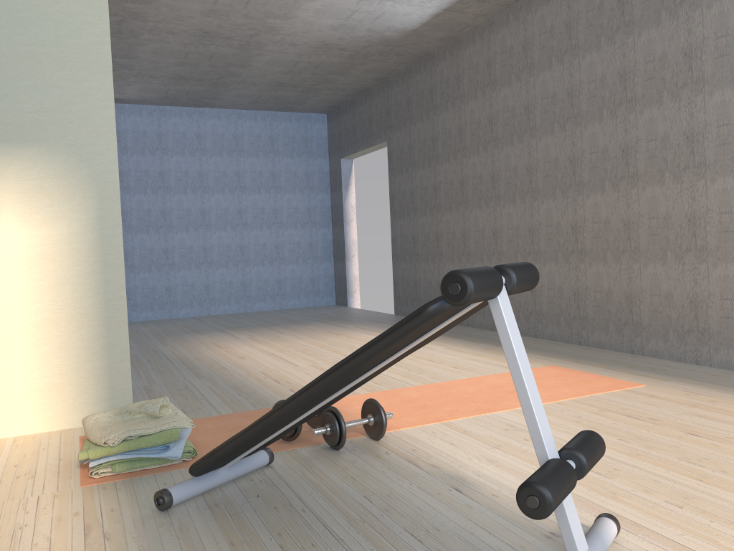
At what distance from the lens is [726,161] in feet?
11.9

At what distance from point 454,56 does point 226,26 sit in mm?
2146

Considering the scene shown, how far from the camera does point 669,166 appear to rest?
399 cm

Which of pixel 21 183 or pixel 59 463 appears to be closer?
pixel 59 463

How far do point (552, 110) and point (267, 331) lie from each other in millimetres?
3485

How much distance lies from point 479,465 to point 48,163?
2.38 m

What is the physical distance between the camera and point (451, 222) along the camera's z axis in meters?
6.32

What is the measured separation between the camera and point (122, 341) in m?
3.17

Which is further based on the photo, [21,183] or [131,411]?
[21,183]

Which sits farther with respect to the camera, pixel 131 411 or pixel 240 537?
pixel 131 411

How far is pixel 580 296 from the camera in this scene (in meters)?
4.76

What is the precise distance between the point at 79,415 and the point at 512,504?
7.12 ft

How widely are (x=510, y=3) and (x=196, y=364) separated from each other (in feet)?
12.6

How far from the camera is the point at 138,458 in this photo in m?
2.40

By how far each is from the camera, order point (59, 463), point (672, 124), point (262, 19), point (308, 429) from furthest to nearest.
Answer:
point (262, 19), point (672, 124), point (308, 429), point (59, 463)

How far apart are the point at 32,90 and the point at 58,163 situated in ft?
1.14

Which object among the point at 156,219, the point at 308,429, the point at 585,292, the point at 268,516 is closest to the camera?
the point at 268,516

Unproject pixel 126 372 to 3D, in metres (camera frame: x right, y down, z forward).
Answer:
(-1.20, 0.49, 3.18)

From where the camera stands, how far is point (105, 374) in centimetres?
314

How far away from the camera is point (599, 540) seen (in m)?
1.57

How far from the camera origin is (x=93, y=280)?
3.11 metres

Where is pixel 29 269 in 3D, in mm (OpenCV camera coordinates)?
(-1586, -29, 2990)

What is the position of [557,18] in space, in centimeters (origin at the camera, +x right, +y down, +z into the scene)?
(144, -194, 481)
